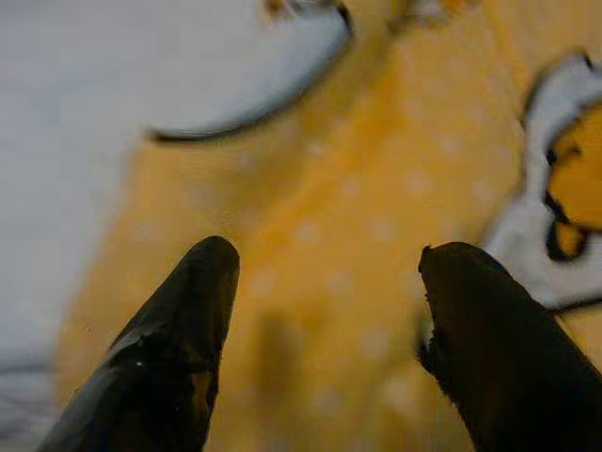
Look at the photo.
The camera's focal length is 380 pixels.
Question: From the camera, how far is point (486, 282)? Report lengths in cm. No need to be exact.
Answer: 8 cm.

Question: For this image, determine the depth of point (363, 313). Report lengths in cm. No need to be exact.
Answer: 15 cm.

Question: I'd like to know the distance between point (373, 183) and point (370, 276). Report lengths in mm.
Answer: 44 mm.

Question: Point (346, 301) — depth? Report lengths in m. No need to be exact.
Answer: 0.15 m.

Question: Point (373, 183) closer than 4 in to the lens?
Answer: No.

